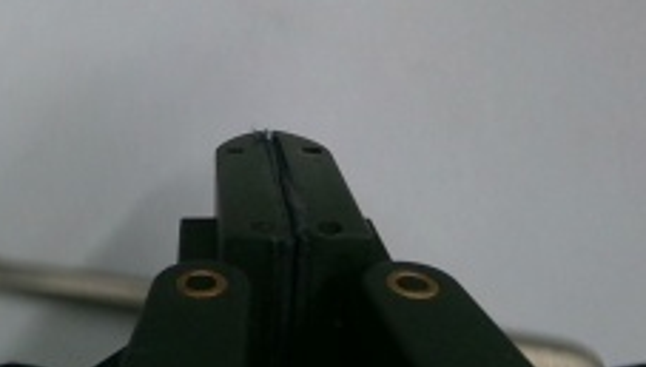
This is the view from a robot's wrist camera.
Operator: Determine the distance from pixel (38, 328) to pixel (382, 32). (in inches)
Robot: 5 in.
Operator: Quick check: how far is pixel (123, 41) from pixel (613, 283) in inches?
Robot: 5 in.
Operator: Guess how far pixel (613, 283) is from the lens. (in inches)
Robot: 6 in.
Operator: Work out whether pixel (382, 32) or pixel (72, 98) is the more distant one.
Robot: Pixel (382, 32).
